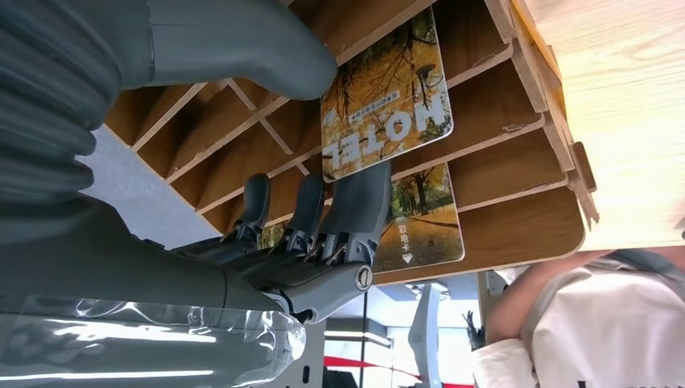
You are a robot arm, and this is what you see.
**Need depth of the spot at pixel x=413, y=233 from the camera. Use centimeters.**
15.9 cm.

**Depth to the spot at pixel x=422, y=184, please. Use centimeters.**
15.7 cm.

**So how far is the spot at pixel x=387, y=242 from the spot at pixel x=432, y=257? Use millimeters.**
23 mm.

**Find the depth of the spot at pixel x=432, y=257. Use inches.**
6.0 in.

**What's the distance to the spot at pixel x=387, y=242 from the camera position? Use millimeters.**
168 mm.

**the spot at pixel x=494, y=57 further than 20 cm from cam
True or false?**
False.

